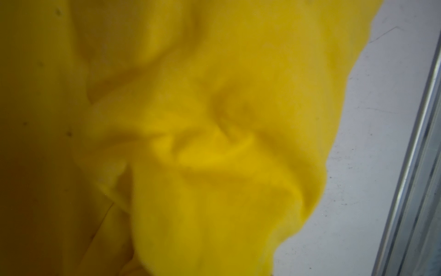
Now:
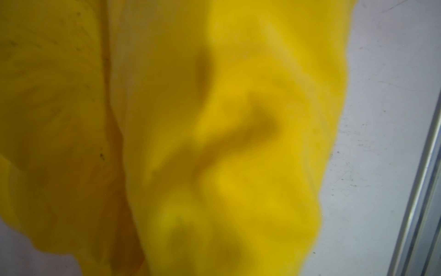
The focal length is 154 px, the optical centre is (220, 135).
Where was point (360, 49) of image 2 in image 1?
[350, 79]
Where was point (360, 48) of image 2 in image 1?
[350, 79]
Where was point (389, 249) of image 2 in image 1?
[374, 251]
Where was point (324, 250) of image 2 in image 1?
[319, 264]
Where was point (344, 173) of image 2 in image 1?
[336, 195]
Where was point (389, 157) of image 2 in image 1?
[374, 175]
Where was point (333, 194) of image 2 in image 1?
[326, 215]
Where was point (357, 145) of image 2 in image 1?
[348, 168]
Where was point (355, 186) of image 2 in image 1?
[345, 204]
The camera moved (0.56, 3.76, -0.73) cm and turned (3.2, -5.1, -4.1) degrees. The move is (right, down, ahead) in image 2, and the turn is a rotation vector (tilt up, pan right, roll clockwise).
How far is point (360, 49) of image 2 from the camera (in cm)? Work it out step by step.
In image 1: (350, 79)
Lens distortion: small, but non-square pixels can throw off triangulation
Estimated depth ≈ 12.4 cm
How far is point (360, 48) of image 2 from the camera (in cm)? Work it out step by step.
In image 1: (350, 79)
Lens distortion: small, but non-square pixels can throw off triangulation
Estimated depth ≈ 12.4 cm
